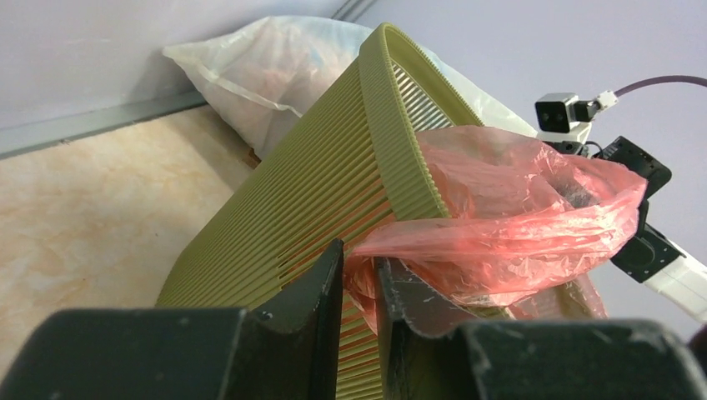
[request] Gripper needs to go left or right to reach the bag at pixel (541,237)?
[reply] right
